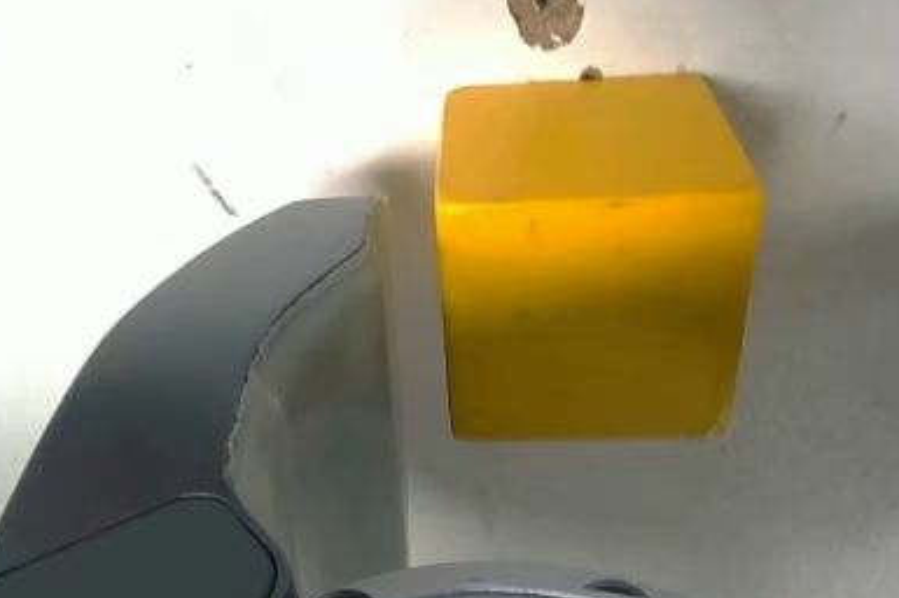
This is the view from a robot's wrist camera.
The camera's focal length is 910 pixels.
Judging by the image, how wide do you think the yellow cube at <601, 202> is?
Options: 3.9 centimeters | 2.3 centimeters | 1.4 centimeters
3.9 centimeters
